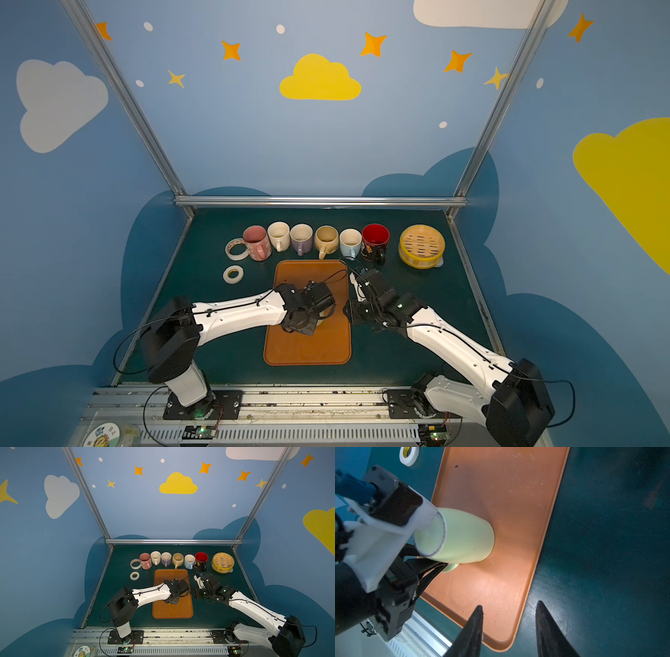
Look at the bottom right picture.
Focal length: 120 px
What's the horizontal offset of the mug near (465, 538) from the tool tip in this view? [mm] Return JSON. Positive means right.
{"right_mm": -54}
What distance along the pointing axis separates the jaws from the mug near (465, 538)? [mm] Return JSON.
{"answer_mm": 89}
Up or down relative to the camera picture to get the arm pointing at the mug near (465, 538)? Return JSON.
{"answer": "up"}
